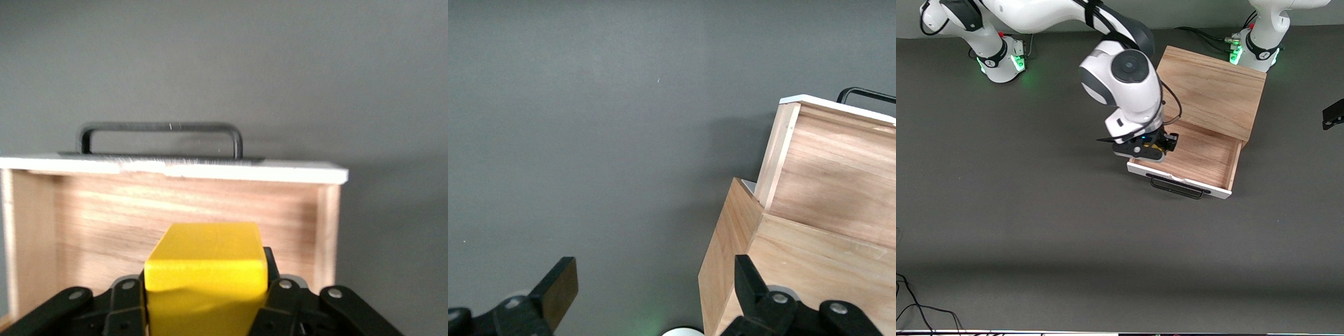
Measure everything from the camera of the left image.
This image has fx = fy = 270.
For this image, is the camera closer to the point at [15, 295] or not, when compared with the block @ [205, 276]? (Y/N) N.
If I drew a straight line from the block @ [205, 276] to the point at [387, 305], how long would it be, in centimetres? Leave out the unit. 39.3
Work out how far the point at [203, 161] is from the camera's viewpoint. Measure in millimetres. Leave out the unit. 250
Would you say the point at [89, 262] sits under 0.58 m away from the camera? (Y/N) Y.
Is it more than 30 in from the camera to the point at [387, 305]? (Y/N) N.
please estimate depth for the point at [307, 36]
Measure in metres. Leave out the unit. 0.339
